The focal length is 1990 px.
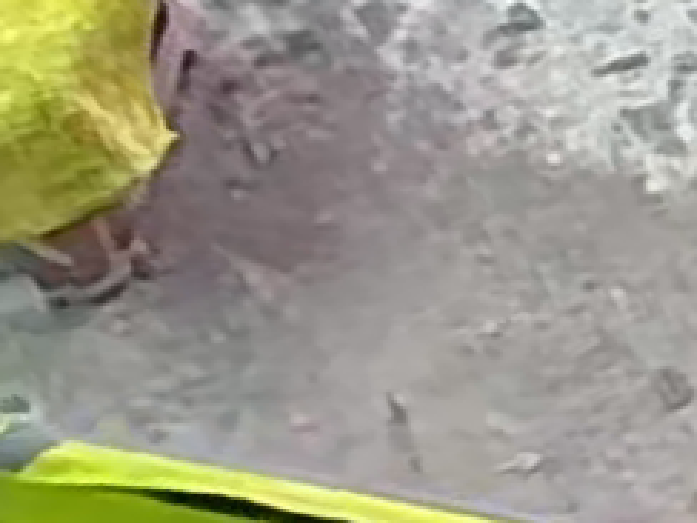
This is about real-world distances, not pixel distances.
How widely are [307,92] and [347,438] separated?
0.252 metres

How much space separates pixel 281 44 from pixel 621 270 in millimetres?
286

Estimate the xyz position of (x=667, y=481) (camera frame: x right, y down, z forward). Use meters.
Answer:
(0.196, 0.136, 1.215)

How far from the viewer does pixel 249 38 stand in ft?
4.524

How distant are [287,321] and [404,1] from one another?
0.254 metres

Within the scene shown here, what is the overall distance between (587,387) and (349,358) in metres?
0.152

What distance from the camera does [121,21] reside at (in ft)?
3.919

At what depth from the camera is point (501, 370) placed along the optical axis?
1.253 m

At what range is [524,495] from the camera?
122.5 centimetres

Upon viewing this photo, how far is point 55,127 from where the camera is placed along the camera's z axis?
116.3 centimetres

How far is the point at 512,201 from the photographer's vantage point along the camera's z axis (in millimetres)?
1308

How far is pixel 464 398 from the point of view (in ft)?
4.080

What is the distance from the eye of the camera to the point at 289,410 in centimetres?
126.0

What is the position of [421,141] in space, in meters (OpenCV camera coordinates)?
(0.049, -0.080, 1.337)

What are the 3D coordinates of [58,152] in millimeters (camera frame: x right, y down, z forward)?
(-164, -61, 1162)

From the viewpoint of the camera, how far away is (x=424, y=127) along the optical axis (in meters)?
1.342
